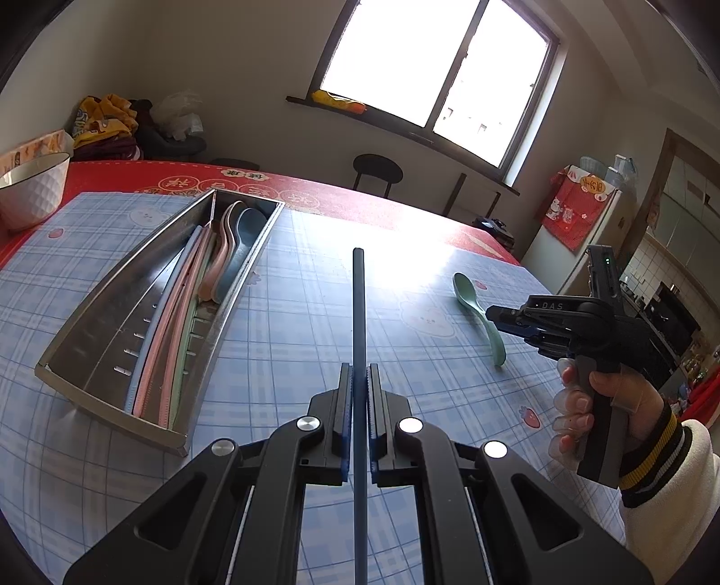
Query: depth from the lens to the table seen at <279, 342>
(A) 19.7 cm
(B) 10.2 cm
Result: (A)
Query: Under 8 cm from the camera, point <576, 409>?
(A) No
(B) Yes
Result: (A)
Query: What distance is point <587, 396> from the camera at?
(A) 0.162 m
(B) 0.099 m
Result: (A)
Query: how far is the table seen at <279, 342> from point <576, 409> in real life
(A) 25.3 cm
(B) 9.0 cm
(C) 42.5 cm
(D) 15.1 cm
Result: (A)
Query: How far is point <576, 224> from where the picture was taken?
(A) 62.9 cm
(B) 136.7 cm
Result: (B)
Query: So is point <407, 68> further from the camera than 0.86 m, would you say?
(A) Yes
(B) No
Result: (A)
